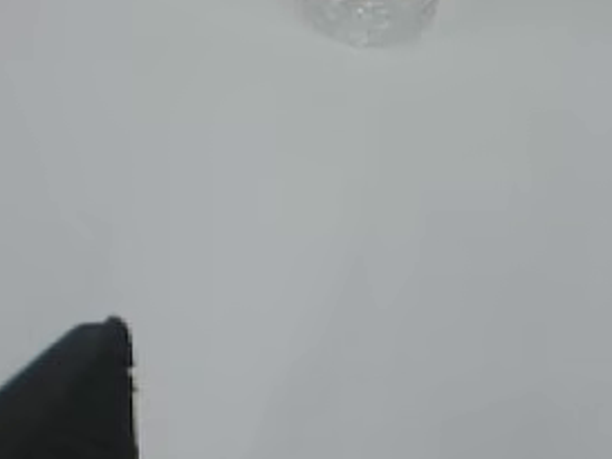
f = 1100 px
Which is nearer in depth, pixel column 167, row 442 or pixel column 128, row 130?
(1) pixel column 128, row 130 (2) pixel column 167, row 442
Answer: 2
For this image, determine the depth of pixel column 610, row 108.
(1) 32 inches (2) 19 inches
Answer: 2
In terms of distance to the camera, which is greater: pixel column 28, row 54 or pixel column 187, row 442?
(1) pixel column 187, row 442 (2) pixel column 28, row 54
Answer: 2
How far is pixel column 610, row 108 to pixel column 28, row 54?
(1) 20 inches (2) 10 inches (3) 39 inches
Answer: 2
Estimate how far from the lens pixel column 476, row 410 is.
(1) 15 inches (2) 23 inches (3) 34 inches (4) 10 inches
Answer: 1
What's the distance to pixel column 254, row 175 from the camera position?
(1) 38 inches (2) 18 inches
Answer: 2
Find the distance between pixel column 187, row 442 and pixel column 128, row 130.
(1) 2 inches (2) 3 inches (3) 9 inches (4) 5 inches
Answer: 4
